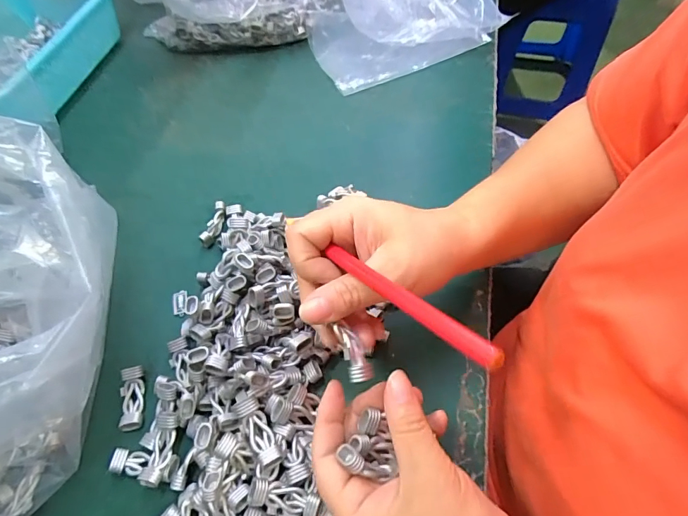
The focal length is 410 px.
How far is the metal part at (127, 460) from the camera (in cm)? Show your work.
Edges: (110, 460), (146, 465)
Real size ≈ 2.5 cm
Apparent size = √((146 − 110)² + (465 − 460)²) = 36 px
Distance = focal length × real size ÷ apparent size = 410 × 2.5 ÷ 36 = 28.5 cm
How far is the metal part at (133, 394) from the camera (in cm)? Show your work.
Edges: (133, 366), (130, 431)
Real size ≈ 4.8 cm
Apparent size = √((133 − 130)² + (431 − 366)²) = 65 px
Distance = focal length × real size ÷ apparent size = 410 × 4.8 ÷ 65 = 30.3 cm
